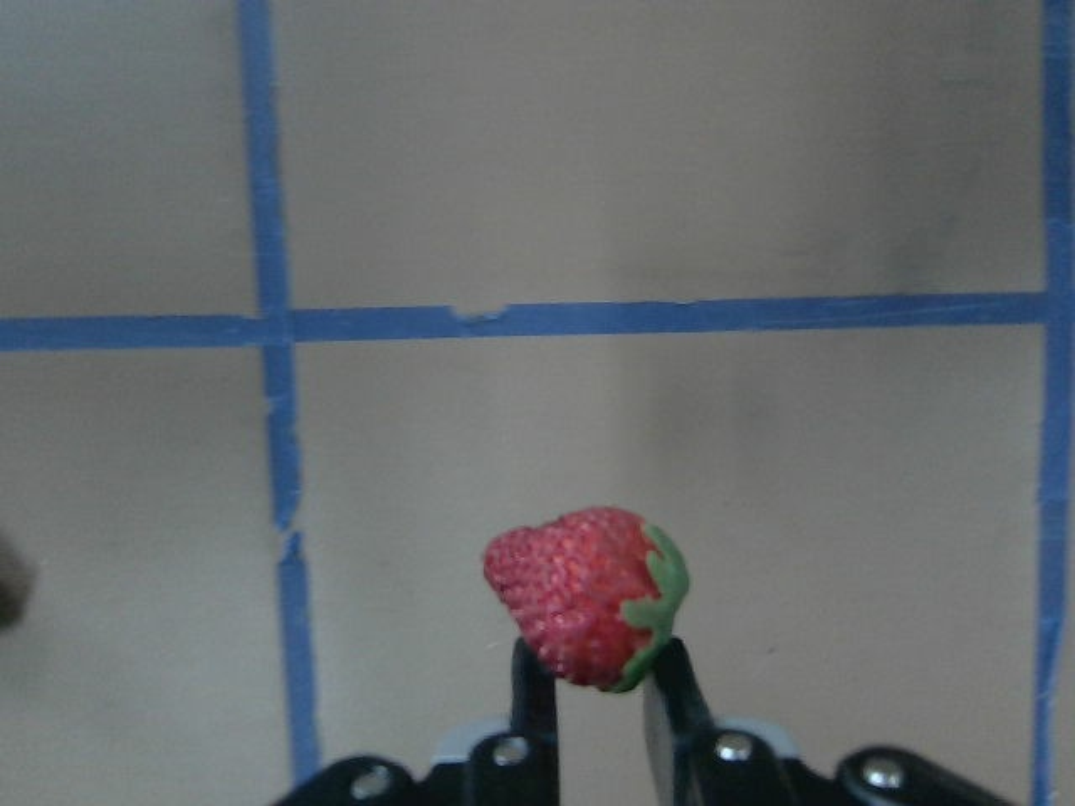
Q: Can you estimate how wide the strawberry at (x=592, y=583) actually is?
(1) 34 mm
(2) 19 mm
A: 1
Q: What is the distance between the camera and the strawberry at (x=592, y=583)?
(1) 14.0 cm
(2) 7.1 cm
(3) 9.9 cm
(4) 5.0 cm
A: 1
